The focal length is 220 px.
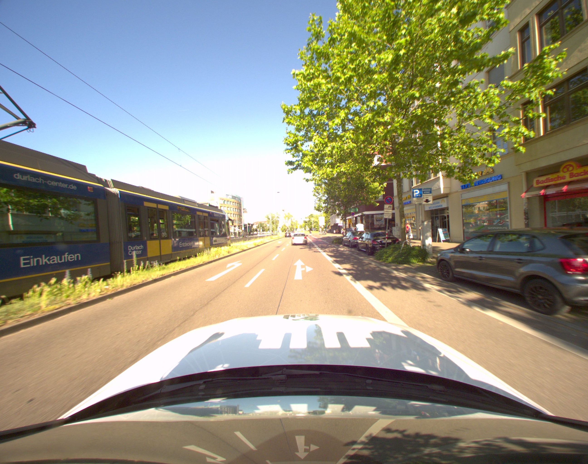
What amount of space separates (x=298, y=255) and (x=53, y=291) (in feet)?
32.9

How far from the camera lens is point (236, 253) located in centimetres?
1560

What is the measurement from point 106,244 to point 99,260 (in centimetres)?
50

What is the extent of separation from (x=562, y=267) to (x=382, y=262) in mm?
6998

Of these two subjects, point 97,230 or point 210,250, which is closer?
point 97,230

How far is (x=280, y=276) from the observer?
7.23 metres

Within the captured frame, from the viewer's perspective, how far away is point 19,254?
4.55m

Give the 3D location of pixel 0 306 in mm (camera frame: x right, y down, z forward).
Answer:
(-5476, 1379, 4051)

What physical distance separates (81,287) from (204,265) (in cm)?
486

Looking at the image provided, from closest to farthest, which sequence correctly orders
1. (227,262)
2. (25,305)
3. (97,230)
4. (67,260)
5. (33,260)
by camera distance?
1. (25,305)
2. (33,260)
3. (67,260)
4. (97,230)
5. (227,262)

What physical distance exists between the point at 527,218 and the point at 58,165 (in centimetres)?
1827

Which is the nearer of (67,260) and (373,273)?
(67,260)

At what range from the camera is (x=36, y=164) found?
5.13m

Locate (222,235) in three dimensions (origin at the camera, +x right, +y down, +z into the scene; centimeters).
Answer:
(-565, 32, 1651)

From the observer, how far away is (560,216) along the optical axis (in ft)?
34.6

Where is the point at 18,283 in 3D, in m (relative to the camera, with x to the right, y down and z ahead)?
(-5.74, 1.07, 4.51)

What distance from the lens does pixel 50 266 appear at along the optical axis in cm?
510

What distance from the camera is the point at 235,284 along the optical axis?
6.34m

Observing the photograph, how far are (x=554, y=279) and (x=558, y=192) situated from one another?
30.9 ft

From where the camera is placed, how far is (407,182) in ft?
76.2

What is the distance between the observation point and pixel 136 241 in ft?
25.6

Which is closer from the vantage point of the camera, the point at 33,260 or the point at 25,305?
the point at 25,305

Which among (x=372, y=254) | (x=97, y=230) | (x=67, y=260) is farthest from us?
(x=372, y=254)
